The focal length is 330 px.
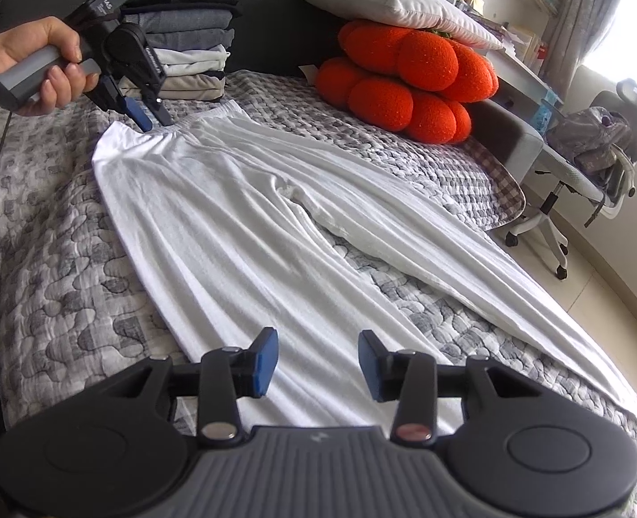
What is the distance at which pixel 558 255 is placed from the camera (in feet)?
4.18

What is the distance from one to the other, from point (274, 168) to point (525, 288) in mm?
297

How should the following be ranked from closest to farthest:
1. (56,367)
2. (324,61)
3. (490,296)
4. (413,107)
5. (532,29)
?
(56,367) → (490,296) → (413,107) → (324,61) → (532,29)

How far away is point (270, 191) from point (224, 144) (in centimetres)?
12.7

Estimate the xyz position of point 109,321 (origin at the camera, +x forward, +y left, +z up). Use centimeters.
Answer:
(16.5, 12.3, -3.7)

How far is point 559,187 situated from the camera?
1.25 metres

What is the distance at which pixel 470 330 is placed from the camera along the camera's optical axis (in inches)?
9.69

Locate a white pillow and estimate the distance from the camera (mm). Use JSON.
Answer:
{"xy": [391, 4], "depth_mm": 449}

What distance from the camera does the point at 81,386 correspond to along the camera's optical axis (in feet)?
0.44

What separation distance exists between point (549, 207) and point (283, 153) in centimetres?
150.1

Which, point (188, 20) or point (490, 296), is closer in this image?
point (490, 296)

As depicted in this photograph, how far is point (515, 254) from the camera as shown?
4.078 feet

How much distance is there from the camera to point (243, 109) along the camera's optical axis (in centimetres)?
49.1

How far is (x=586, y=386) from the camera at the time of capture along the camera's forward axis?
222 mm

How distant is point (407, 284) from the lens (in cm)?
26.4

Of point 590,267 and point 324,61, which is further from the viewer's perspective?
point 590,267

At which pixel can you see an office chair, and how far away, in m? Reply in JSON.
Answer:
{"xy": [571, 175], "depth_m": 1.004}

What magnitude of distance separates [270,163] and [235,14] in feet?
1.14

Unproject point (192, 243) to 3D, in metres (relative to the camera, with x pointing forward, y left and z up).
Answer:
(0.221, 0.088, 0.011)

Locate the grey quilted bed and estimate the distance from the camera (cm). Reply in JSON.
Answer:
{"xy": [60, 263], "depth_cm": 18.1}
